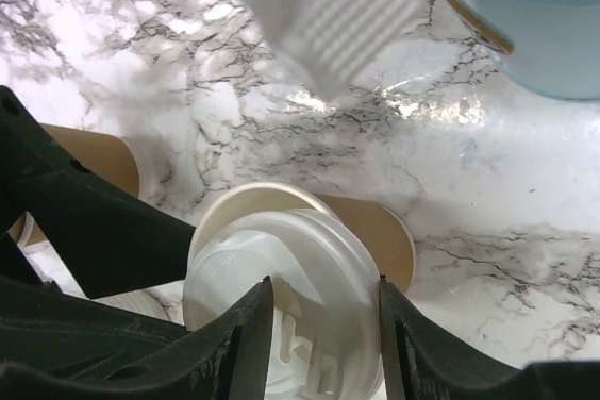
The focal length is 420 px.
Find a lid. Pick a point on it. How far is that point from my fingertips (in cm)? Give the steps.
Where the fingertips would meet: pixel (326, 291), depth: about 14.9 cm
Lid: pixel (325, 372), depth: about 14.0 cm
Forward = object depth - fingertip depth = 14.0 - 14.9 = -0.9 cm
Right of the fingertips: about 0.0 cm
Down from the fingertips: about 2.6 cm
Total distance = sqrt(forward^2 + right^2 + down^2) = sqrt((-0.9)^2 + 0.0^2 + 2.6^2) = 2.8 cm
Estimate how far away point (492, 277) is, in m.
0.21
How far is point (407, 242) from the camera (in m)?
0.23
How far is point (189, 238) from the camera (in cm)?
19.8
